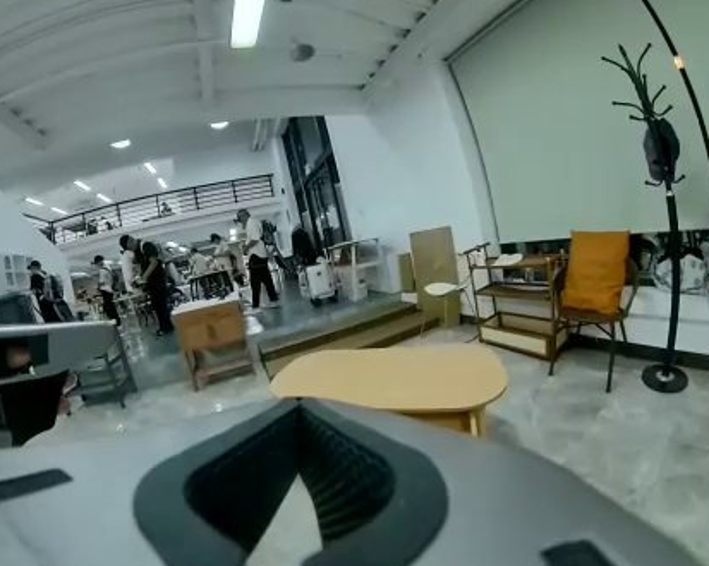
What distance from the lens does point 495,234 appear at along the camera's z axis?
93.15 inches

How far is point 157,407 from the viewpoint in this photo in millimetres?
1731

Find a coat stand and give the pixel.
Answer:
[656,151]

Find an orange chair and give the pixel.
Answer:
(591, 273)

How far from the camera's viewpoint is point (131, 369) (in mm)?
1979

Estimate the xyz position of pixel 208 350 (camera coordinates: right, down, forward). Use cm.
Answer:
(-145.9, 72.1, 233.3)

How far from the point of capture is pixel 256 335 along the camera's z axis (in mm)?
2630

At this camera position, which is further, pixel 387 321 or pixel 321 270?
pixel 321 270

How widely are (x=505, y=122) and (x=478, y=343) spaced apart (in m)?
1.902

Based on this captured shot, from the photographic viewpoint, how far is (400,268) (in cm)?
337.2

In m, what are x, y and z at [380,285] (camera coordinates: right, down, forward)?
(0.358, 0.037, 3.638)

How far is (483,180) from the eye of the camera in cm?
229.0

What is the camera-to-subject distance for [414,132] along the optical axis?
259.6 cm

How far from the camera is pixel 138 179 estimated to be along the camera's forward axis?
11.105 feet

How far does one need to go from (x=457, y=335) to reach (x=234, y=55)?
3.318 meters

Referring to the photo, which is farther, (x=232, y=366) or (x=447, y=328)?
(x=447, y=328)

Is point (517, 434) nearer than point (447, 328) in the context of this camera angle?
Yes

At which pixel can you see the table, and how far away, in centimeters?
(407,378), 106.6 centimeters

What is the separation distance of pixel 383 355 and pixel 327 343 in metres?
1.365

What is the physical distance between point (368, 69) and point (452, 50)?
0.988 m
